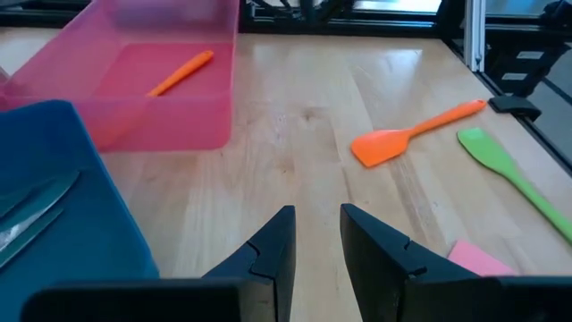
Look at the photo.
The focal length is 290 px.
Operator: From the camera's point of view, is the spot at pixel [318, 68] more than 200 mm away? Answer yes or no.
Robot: Yes
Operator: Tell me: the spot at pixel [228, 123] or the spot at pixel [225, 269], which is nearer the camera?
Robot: The nearer one is the spot at pixel [225, 269].
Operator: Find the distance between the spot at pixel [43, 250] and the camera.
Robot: Approximately 211 mm.
